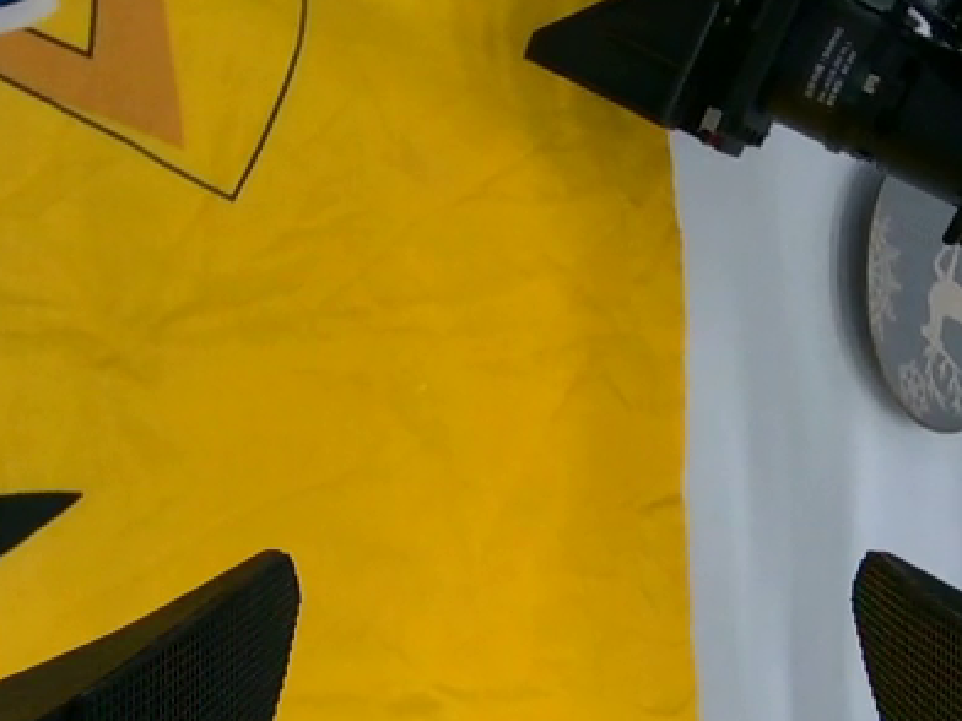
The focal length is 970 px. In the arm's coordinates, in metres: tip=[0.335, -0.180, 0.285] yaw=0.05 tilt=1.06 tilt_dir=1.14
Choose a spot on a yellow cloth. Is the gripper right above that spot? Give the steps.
Yellow cloth: pixel (229, 290)
Going straight down, the gripper lands at: (113, 509)
Gap right in the picture ~ 0.041 m
Gap up in the picture ~ 0.084 m
Picture right, in the arm's axes = (cos(yaw), sin(yaw)) = (cos(0.05), sin(0.05)) = (0.999, 0.050)
Picture up, in the arm's axes = (-sin(yaw), cos(yaw)) = (-0.050, 0.999)
Move = gap right * picture right + gap up * picture up = 0.041 * (0.999, 0.050) + 0.084 * (-0.050, 0.999) = (0.037, 0.086) m
New position = tip + move = (0.335, -0.180) + (0.037, 0.086) = (0.372, -0.094) m
Length of the move = sqrt(0.037**2 + 0.086**2) = 0.094 m
Lined up (within 0.02 m)? 0.094 >= 0.02, so no
